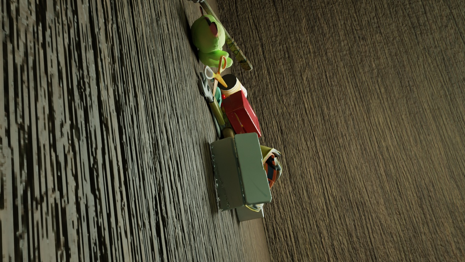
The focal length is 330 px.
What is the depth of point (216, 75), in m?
0.987
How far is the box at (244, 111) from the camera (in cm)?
120.5
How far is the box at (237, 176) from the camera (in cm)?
86.0
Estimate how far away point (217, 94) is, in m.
1.272
